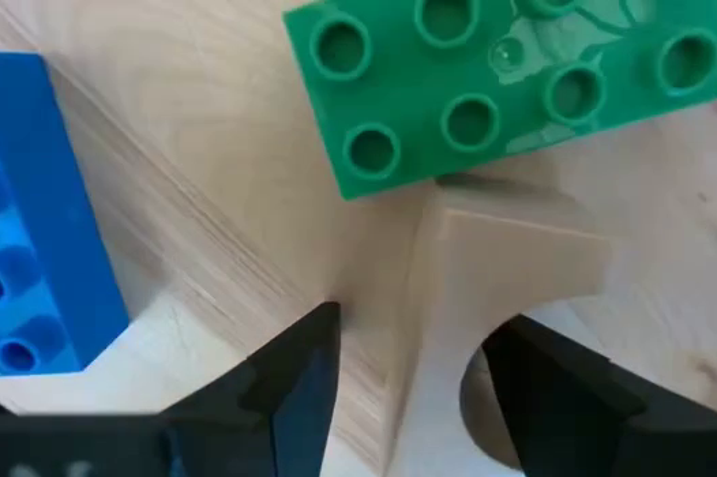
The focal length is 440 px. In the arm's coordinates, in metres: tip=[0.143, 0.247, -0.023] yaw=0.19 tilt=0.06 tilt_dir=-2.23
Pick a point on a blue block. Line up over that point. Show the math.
Blue block: at (4, 252)
Where the gripper would land: (420, 316)
Error right in the picture ≈ -0.082 m
Error up in the picture ≈ 0.024 m
Picture right, in the arm's axes = (cos(yaw), sin(yaw)) = (cos(0.19), sin(0.19)) = (0.982, 0.189)
Picture up, in the arm's axes = (-sin(yaw), cos(yaw)) = (-0.189, 0.982)
Move = error right × picture right + error up × picture up = -0.082 × (0.982, 0.189) + 0.024 × (-0.189, 0.982) = (-0.085, 0.008) m
New position = tip + move = (0.143, 0.247) + (-0.085, 0.008) = (0.058, 0.255) m
Length of the move = √((-0.085)² + 0.008²) = 0.085 m
Lined up already (within 0.02 m)? 0.085 ≥ 0.02, so no
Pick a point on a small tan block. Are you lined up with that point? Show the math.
Small tan block: at (502, 259)
Where the gripper would land: (420, 316)
Error right in the picture ≈ 0.013 m
Error up in the picture ≈ 0.026 m
Picture right, in the arm's axes = (cos(yaw), sin(yaw)) = (cos(0.19), sin(0.19)) = (0.982, 0.189)
Picture up, in the arm's axes = (-sin(yaw), cos(yaw)) = (-0.189, 0.982)
Move = error right × picture right + error up × picture up = 0.013 × (0.982, 0.189) + 0.026 × (-0.189, 0.982) = (0.008, 0.028) m
New position = tip + move = (0.143, 0.247) + (0.008, 0.028) = (0.151, 0.275) m
Length of the move = √(0.008² + 0.028²) = 0.029 m
Lined up (within 0.02 m)? 0.029 ≥ 0.02, so no
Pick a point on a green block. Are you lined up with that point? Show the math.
Green block: at (502, 83)
Where the gripper would land: (420, 316)
Error right in the picture ≈ 0.011 m
Error up in the picture ≈ 0.055 m
Picture right, in the arm's axes = (cos(yaw), sin(yaw)) = (cos(0.19), sin(0.19)) = (0.982, 0.189)
Picture up, in the arm's axes = (-sin(yaw), cos(yaw)) = (-0.189, 0.982)
Move = error right × picture right + error up × picture up = 0.011 × (0.982, 0.189) + 0.055 × (-0.189, 0.982) = (0.000, 0.056) m
New position = tip + move = (0.143, 0.247) + (0.000, 0.056) = (0.143, 0.303) m
Length of the move = √(0.000² + 0.056²) = 0.056 m
Lined up (within 0.02 m)? 0.056 ≥ 0.02, so no
